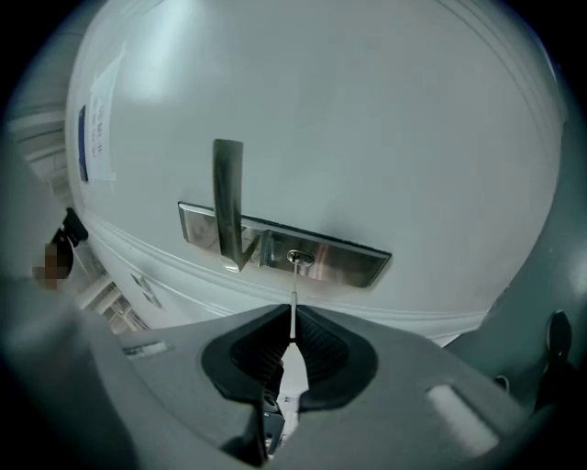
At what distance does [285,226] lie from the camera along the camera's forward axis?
16.6 centimetres

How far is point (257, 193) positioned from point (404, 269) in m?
0.238

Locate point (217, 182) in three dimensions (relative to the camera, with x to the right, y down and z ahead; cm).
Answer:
(-5.2, -3.5, 8.2)

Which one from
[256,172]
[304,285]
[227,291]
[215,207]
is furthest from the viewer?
[227,291]

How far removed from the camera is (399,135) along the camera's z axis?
0.338 ft

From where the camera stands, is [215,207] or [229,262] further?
[229,262]

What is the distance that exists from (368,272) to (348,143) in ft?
0.539

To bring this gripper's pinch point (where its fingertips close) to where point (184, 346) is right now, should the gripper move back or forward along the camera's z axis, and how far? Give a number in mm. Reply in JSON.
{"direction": "back", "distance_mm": 66}

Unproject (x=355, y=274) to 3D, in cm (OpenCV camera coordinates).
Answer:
(8.5, 5.6, 18.5)

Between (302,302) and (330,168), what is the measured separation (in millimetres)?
220

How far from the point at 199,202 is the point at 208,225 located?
35 millimetres

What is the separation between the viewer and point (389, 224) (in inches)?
5.94

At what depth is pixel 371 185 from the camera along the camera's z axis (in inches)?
5.25

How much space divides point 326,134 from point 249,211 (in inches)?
4.75

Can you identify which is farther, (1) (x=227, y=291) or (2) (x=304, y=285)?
(1) (x=227, y=291)

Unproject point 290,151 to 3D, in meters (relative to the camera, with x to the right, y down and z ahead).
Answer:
(-0.005, -0.085, 0.128)

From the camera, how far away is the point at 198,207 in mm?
169

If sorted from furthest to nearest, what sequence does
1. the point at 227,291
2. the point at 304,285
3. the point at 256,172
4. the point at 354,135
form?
the point at 227,291
the point at 304,285
the point at 256,172
the point at 354,135

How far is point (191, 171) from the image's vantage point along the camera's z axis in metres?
0.147

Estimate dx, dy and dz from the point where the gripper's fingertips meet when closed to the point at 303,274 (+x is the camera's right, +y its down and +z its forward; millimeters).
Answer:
(18, 3, 85)

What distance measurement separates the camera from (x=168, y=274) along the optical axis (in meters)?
0.249

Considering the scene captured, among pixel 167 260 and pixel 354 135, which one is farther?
pixel 167 260

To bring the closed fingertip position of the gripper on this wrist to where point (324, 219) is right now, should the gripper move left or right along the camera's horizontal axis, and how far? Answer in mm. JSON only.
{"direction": "right", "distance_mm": 40}

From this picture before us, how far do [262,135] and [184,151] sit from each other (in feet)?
0.359

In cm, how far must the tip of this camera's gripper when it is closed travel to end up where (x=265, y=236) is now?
8.6

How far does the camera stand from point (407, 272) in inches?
7.16

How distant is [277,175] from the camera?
0.463ft
